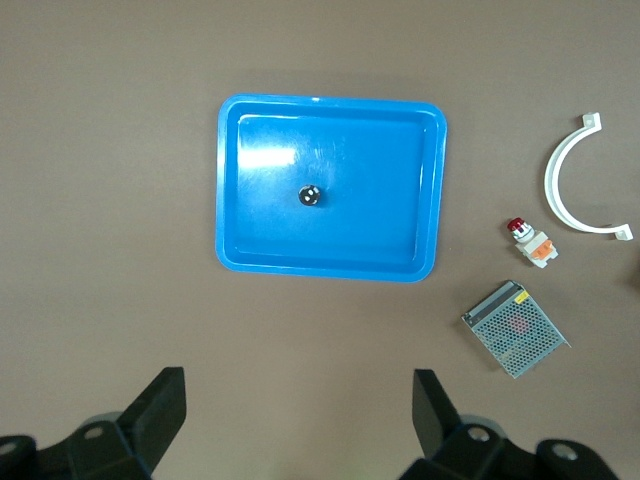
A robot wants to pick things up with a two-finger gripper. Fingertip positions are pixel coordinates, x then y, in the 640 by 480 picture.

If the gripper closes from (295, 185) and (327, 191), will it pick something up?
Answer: Yes

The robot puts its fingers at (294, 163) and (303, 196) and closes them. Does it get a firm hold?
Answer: No

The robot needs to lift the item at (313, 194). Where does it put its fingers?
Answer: [[306, 178], [313, 211]]

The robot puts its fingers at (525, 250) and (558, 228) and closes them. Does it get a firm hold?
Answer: No

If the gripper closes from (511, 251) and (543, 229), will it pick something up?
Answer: Yes

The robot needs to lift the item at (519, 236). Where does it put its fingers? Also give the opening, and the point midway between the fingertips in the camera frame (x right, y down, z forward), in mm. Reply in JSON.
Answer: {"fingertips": [[512, 254], [541, 227]], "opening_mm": 59, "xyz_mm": [316, -5, 598]}

